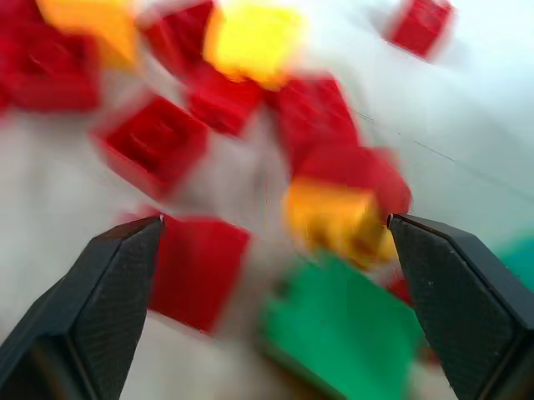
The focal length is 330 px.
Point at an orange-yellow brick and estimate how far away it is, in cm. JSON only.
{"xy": [337, 221], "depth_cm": 10.1}
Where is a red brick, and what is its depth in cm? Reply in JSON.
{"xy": [196, 270], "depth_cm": 10.2}
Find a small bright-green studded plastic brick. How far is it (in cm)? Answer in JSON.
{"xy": [346, 330], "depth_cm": 9.5}
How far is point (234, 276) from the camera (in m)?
0.102
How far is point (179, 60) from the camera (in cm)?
14.8
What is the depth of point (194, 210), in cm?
13.2
